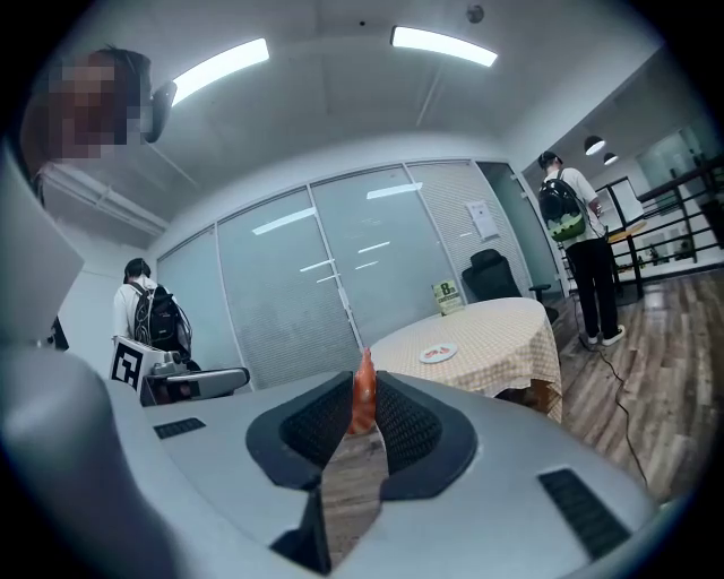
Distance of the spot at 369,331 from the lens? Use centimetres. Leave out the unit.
144.8

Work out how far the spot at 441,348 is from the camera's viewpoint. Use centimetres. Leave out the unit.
64.5

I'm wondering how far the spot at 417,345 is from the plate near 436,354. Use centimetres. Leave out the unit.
20.8

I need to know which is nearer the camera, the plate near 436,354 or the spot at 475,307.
plate near 436,354

